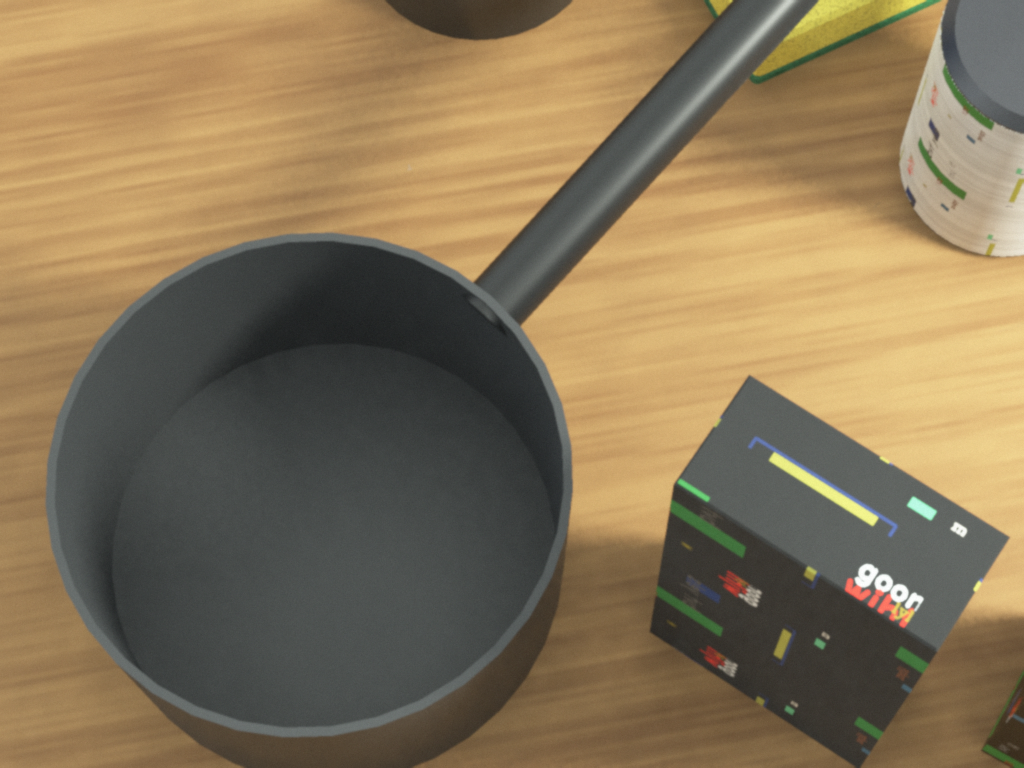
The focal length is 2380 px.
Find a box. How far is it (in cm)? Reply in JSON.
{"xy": [813, 570], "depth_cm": 66.5}
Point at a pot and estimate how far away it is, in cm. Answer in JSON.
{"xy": [349, 465], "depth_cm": 86.1}
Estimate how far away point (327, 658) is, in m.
0.837
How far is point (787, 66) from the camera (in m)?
0.911
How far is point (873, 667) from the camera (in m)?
0.707
